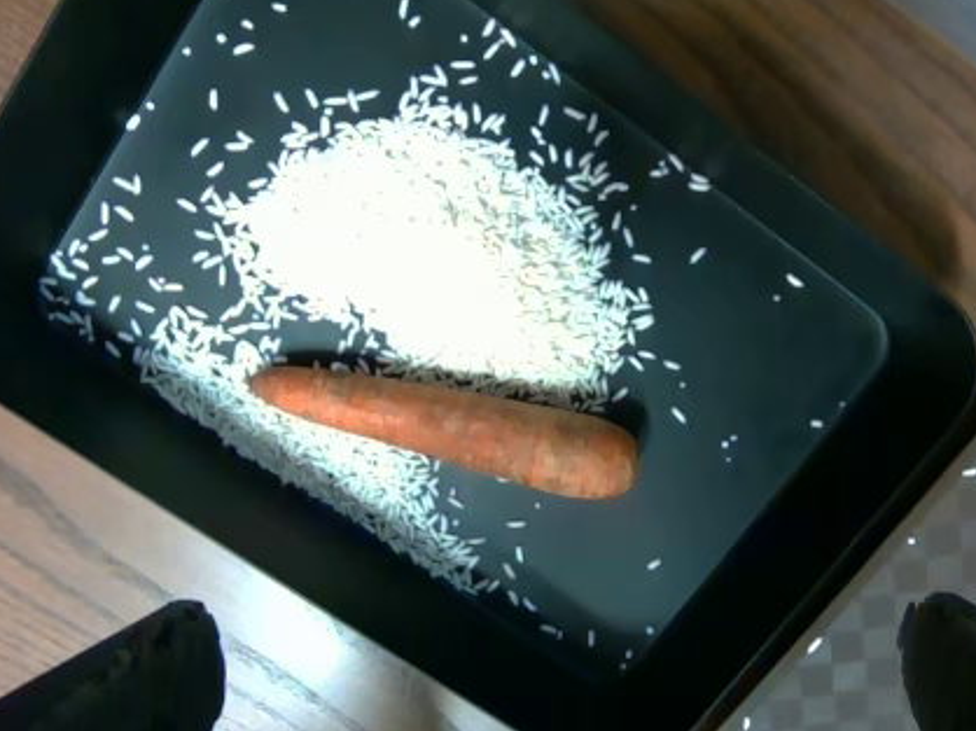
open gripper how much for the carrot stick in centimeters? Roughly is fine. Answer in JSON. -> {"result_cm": 2}
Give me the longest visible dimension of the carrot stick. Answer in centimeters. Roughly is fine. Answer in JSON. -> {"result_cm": 13}
